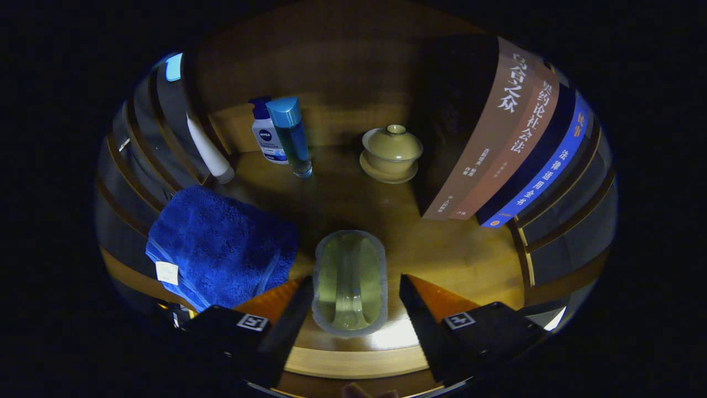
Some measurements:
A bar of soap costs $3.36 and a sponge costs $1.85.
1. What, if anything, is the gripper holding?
Nothing; its jaws are open
2. Along the optical axis, what's the offset from the folded blue towel at pixel (221, 249) to the lidded tea bowl at pixel (391, 151)? In mm, please. A rough figure will do.
80 millimetres
3. Can you tell how far the white pump bottle at pixel (266, 138) is from the camera? In mm, please. A rough figure will do.
235 millimetres
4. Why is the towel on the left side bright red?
The towel on the left is actually blue, not red.
5. Taking 500 millimetres as the threshold, is the leaning white tube at pixel (210, 149) beyond it from the camera? (yes/no)
no
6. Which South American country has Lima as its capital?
Peru
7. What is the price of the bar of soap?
$3.36
8. In this picture, how far from the camera is the wooden countertop at pixel (458, 254)? In mm, please. A rough figure will do.
207 millimetres
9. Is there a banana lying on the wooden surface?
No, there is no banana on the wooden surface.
